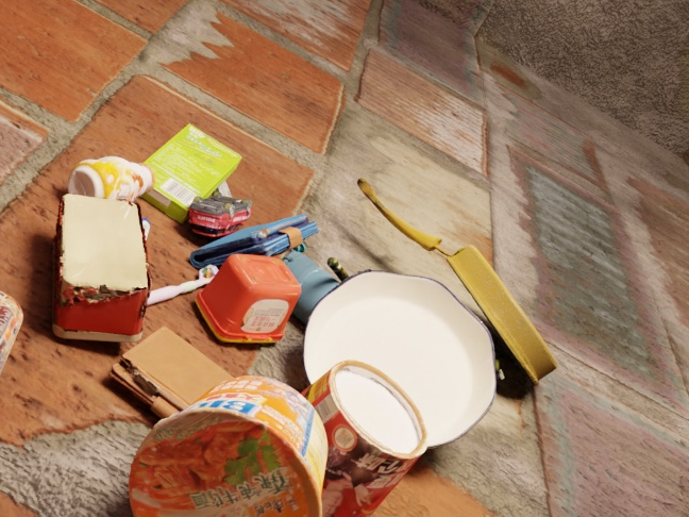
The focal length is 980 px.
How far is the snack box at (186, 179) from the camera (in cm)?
122.3
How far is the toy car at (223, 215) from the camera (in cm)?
117.9
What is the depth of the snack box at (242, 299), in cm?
103.6
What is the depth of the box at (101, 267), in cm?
94.2
